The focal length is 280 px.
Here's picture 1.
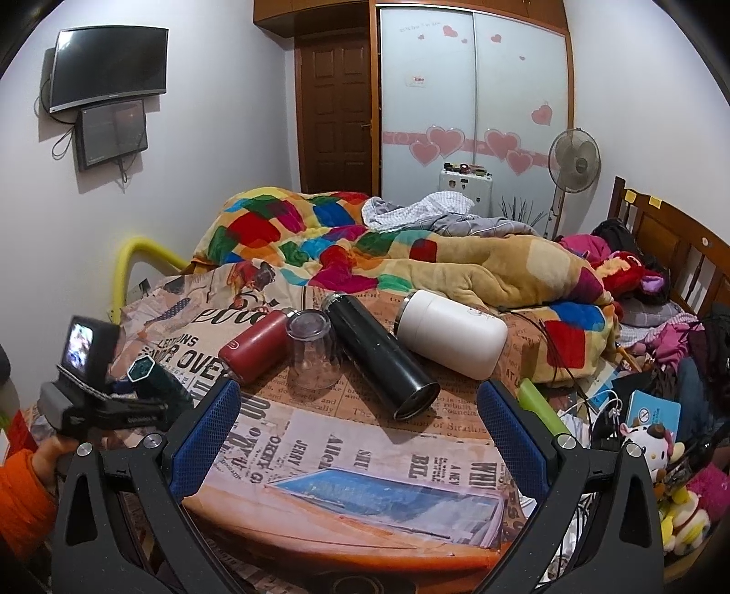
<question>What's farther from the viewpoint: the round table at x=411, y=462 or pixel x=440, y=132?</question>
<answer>Pixel x=440, y=132</answer>
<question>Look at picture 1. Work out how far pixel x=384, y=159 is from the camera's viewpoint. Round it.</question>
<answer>1.97 meters</answer>
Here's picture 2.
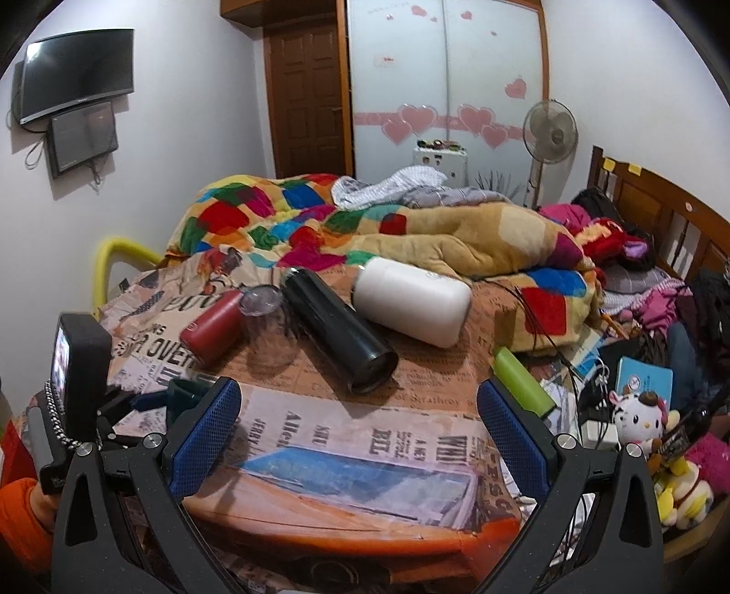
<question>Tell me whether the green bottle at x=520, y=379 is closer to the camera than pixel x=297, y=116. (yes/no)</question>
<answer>Yes</answer>
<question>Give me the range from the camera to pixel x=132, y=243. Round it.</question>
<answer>1.13 meters</answer>
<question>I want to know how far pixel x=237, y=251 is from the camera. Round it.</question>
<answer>0.63 meters</answer>
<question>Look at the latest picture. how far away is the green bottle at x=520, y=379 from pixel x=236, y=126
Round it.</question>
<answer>2.67 meters</answer>
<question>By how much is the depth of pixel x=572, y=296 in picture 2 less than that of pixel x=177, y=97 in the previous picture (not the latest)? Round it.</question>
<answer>0.57 meters</answer>
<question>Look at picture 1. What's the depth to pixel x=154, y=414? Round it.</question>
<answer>0.22 meters</answer>
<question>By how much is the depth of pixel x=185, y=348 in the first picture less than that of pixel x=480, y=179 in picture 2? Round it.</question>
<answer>1.45 meters</answer>
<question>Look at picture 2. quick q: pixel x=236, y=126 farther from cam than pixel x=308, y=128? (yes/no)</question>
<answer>No</answer>
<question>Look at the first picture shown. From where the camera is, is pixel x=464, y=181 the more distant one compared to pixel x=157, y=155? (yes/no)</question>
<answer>Yes</answer>
